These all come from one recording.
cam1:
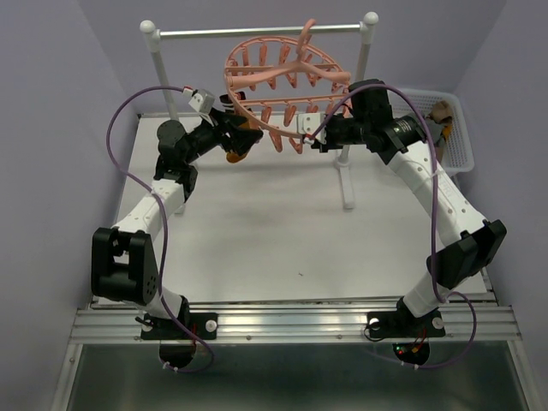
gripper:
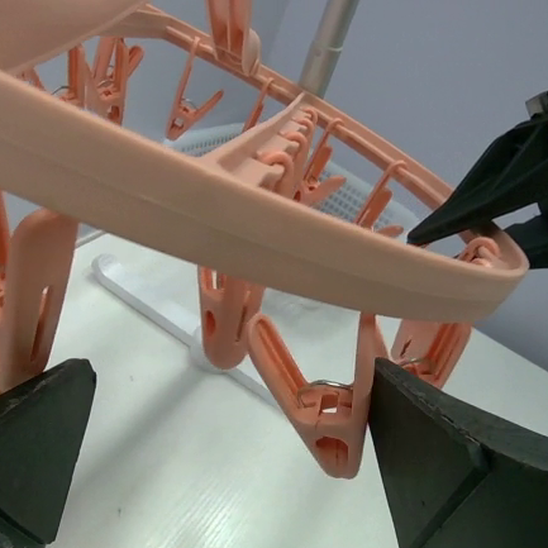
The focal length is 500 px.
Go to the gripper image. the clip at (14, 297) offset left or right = Left 5 centimeters.
